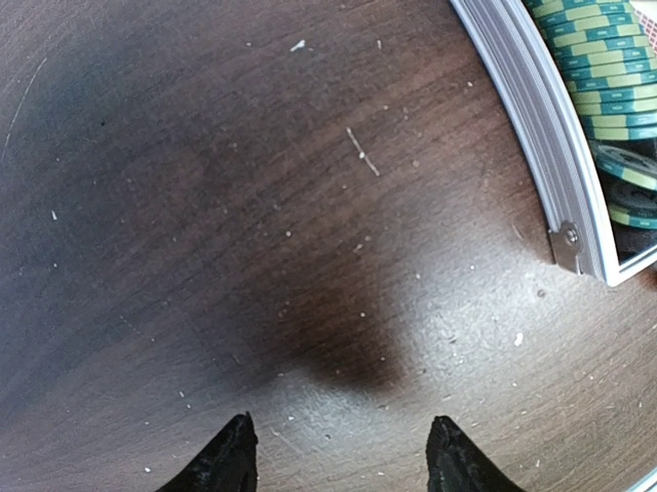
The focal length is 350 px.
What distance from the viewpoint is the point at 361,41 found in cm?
10.3

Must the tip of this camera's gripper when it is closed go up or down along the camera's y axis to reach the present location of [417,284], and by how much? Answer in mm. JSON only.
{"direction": "up", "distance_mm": 43}

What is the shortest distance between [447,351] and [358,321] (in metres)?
0.034

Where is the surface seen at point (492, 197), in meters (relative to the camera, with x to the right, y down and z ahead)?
(0.053, -0.020, 0.108)

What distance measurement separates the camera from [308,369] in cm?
11.8

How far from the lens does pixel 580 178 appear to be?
7.7 centimetres

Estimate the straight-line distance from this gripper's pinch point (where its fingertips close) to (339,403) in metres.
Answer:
0.027

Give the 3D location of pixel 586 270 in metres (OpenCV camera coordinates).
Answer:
(0.078, 0.005, 0.089)

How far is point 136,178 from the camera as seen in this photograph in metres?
0.111

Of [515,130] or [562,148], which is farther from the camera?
[515,130]

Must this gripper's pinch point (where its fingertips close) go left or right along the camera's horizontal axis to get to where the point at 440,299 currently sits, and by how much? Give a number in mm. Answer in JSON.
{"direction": "right", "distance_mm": 34}

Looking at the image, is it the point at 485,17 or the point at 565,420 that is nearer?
the point at 485,17

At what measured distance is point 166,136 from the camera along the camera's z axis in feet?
0.356

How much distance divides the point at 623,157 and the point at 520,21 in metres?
0.048

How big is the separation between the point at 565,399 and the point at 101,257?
201mm

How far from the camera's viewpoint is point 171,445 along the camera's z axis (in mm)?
126

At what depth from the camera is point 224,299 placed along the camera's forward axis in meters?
0.116

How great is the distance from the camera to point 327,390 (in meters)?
0.119

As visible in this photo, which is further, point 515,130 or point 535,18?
point 515,130

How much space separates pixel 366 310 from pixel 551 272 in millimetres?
70

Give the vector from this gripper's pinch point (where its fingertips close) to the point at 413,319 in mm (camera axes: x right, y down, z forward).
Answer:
(25, -31, 22)

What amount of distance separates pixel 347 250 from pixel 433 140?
0.046 meters

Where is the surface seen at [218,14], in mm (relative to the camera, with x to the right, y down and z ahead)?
(-44, -90, 102)

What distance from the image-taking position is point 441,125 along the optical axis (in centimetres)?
10.6

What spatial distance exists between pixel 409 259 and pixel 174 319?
8.7cm
